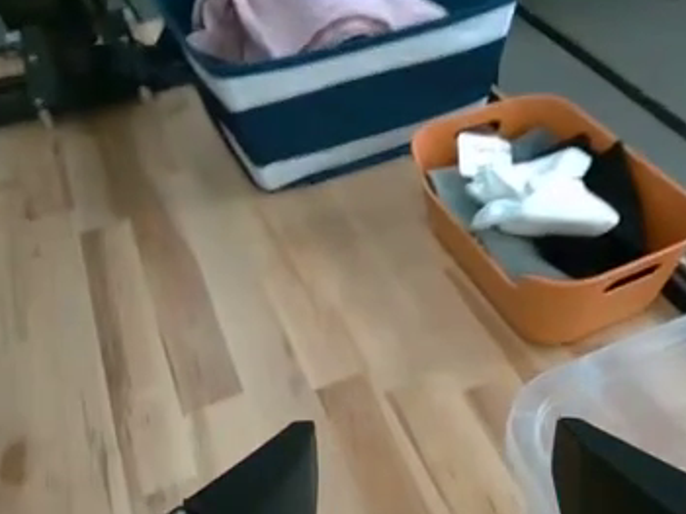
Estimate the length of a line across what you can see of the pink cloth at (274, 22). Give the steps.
Actual size ≈ 20.4 cm
Endpoints: (194, 22), (425, 22)
Size in pixels = 425 - 194 = 231 px
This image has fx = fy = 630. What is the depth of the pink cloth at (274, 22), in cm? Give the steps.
Depth = focal length * actual size / size in pixels = 630 * 20.4 / 231 = 55.6 cm
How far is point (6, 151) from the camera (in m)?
0.642
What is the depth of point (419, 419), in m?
0.422
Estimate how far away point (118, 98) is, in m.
0.697
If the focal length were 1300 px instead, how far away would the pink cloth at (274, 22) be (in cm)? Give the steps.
Depth = focal length * actual size / size in pixels = 1300 * 20.4 / 231 = 114.8 cm
